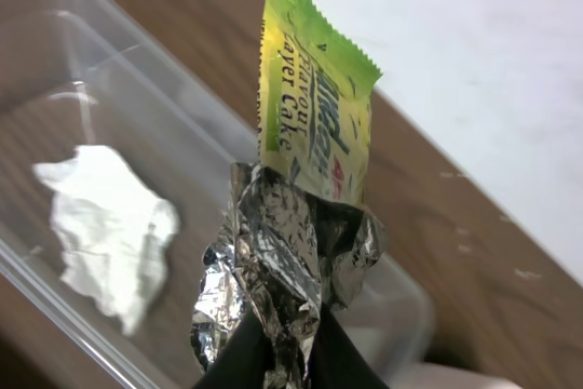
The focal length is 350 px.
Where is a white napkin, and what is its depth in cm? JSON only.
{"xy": [114, 223], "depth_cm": 23.8}
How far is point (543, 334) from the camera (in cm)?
36.7
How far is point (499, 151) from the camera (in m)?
0.381
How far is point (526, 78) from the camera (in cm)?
32.3
